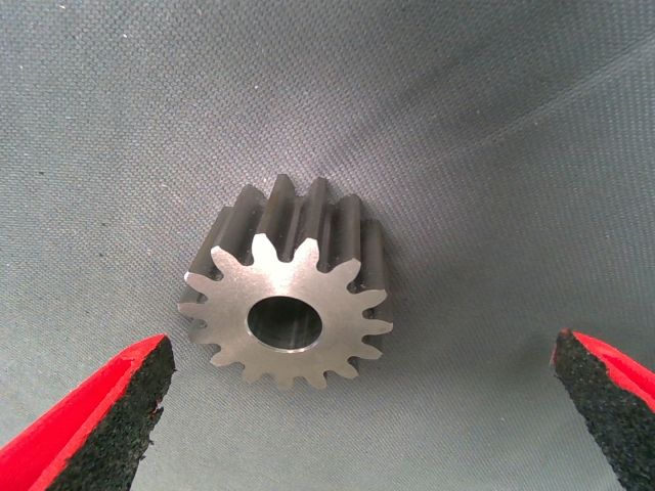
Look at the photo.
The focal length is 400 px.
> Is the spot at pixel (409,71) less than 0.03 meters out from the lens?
no
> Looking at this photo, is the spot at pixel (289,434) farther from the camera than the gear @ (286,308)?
yes
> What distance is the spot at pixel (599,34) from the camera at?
Looks like 6.7 centimeters.
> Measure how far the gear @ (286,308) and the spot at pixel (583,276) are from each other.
Close to 7.4 centimeters.
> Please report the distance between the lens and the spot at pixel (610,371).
I'd say 7.7 centimeters.
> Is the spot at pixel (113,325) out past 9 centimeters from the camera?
yes
